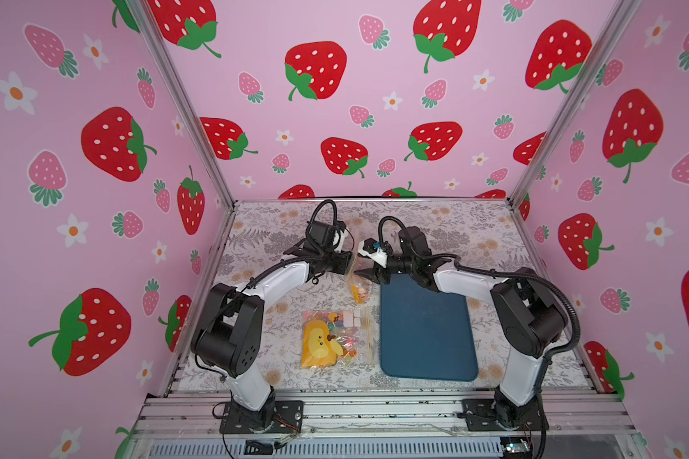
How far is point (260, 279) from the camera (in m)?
0.55
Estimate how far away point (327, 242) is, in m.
0.76
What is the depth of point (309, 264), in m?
0.66
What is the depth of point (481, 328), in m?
0.91
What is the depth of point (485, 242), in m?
1.11
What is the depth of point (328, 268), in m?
0.80
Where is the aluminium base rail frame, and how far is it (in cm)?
(444, 417), 76.5 cm
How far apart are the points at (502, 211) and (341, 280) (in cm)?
71.9
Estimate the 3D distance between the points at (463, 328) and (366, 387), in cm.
33.4
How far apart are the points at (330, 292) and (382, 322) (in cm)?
19.5
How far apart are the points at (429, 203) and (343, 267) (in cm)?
57.3
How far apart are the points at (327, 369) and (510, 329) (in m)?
0.52
